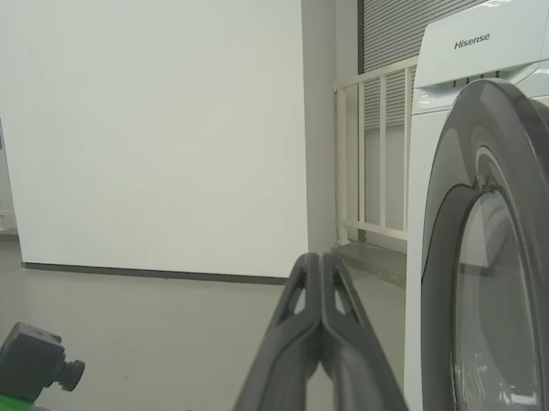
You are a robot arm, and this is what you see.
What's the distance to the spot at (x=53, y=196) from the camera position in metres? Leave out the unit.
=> 1.98
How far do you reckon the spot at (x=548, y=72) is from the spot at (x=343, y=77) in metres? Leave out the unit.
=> 1.51
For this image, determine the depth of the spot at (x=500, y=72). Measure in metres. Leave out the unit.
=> 0.42
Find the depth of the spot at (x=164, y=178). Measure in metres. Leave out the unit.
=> 1.75
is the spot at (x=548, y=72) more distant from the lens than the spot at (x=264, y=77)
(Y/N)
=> N.
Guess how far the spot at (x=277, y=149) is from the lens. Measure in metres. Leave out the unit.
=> 1.58
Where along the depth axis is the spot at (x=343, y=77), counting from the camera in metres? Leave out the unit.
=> 1.80
